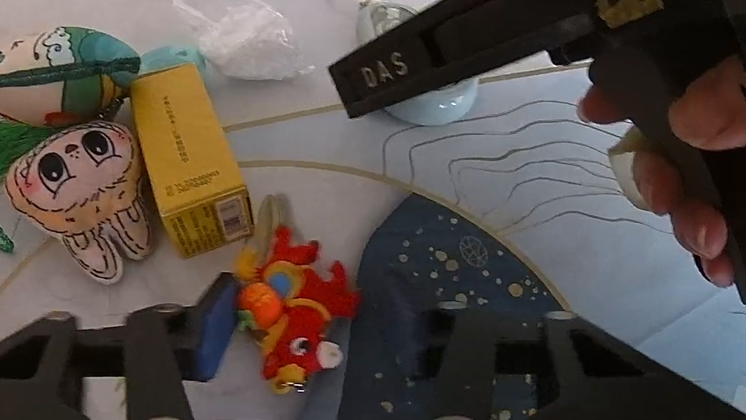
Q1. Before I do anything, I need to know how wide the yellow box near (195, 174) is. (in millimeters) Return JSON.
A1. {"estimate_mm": 30}

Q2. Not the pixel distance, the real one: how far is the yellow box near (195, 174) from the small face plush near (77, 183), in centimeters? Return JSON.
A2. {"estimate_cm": 4.2}

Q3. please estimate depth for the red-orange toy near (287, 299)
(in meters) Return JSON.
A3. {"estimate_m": 0.150}

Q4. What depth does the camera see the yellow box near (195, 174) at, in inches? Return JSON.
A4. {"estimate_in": 6.4}

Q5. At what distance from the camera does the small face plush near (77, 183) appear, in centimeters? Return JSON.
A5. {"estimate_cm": 15.7}

